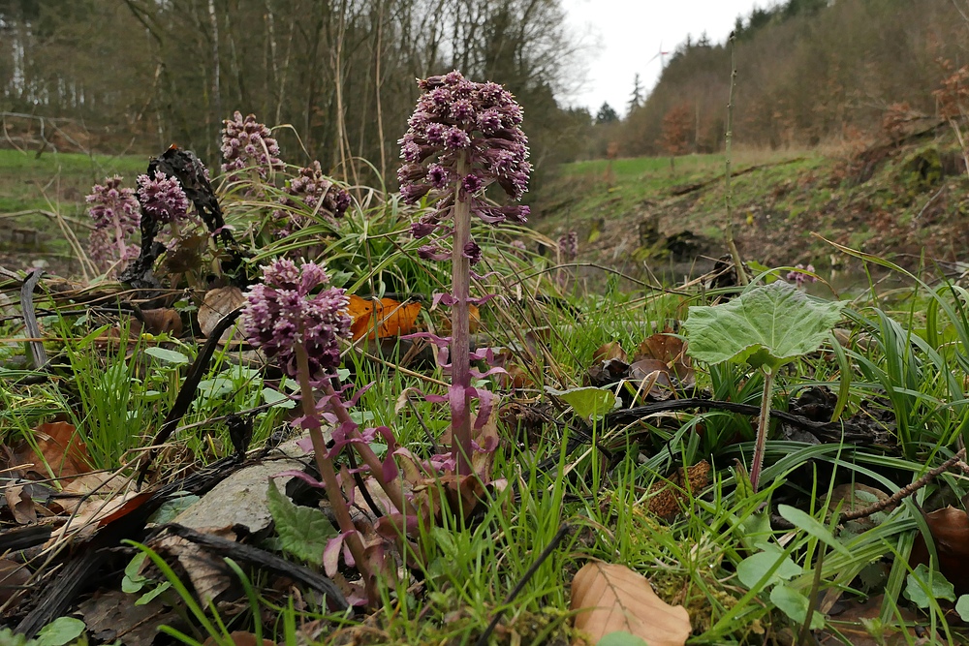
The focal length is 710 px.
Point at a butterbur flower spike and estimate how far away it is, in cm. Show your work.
Location: (455, 190)
Edges: (458, 472), (461, 76)
Apparent span = sqrt((461 - 458)^2 + (472 - 76)^2) = 396 px
True span ≈ 23.1 cm
Distance = focal length * true span / apparent span = 710 * 23.1 / 396 = 41.4 cm
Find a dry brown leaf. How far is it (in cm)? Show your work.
Location: (200, 564)
Edges: (164, 536), (227, 589)
Apparent span = sqrt((227 - 164)^2 + (589 - 536)^2) = 82 px
True span ≈ 4.2 cm
Distance = focal length * true span / apparent span = 710 * 4.2 / 82 = 36.4 cm
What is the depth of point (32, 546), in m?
0.40
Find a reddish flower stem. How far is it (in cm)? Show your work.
Location: (461, 327)
Edges: (461, 153), (461, 473)
Apparent span = 473 - 153 = 320 px
True span ≈ 18.4 cm
Distance = focal length * true span / apparent span = 710 * 18.4 / 320 = 40.8 cm
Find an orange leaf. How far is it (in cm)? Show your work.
Location: (55, 451)
Edges: (14, 449), (89, 456)
Apparent span = sqrt((89 - 14)^2 + (456 - 449)^2) = 75 px
True span ≈ 5.5 cm
Distance = focal length * true span / apparent span = 710 * 5.5 / 75 = 52.1 cm
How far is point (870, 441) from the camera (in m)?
0.44
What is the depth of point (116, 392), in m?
0.50
